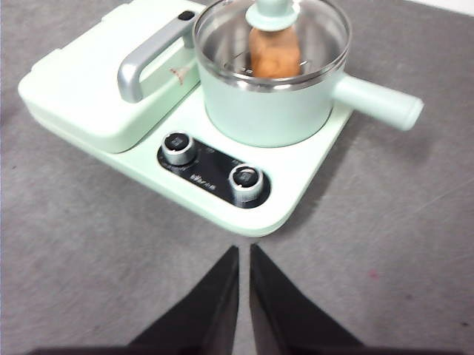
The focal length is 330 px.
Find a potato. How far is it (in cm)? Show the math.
Position in the image: (274, 54)
Edge pixels: (251, 53), (300, 51)
Apparent span = sqrt((300 - 251)^2 + (53 - 51)^2) = 49 px
True span ≈ 5.1 cm
Depth = focal length * true span / apparent span = 330 * 5.1 / 49 = 34.3 cm
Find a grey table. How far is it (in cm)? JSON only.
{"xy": [89, 259], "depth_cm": 36.1}
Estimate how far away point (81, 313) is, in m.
0.33
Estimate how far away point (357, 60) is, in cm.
53.8
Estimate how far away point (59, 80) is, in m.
0.39
